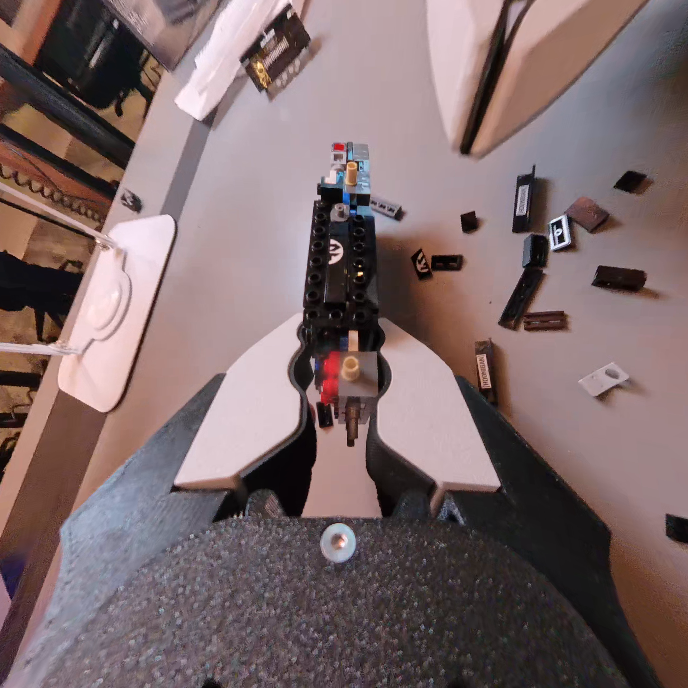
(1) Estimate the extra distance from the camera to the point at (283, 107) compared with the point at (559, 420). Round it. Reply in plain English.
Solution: With the point at (559, 420) set to zero depth, the point at (283, 107) sits at 15 centimeters.
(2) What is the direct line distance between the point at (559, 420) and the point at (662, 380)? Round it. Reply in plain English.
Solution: The actual distance between the point at (559, 420) and the point at (662, 380) is close to 4 centimeters.
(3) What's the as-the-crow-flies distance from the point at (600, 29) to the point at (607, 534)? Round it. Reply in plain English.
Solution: Between the point at (600, 29) and the point at (607, 534), the distance is 15 centimeters.
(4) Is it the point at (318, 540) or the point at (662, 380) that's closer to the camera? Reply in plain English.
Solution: The point at (318, 540) and the point at (662, 380) differ in depth, and the closer of them is the point at (318, 540).
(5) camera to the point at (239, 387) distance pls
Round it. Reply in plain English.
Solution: The point at (239, 387) appears at a camera distance of 9 centimeters.
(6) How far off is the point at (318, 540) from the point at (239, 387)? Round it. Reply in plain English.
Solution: The Euclidean distance from the point at (239, 387) to the point at (318, 540) measures 5 centimeters.
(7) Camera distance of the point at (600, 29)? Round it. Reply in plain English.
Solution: Seen from the camera, the point at (600, 29) lies at a depth of 6 centimeters.
